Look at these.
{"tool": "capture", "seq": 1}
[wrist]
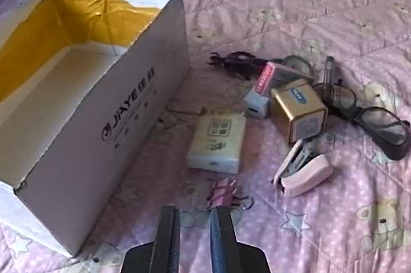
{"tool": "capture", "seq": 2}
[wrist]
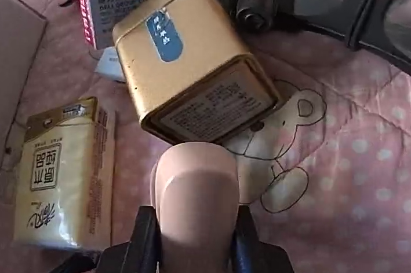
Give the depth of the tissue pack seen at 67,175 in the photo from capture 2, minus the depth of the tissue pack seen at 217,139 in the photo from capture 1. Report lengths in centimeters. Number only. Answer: -21.4
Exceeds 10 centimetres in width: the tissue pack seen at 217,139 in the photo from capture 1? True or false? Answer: false
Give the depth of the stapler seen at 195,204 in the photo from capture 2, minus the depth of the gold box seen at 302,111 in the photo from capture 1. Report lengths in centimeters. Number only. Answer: -25.9
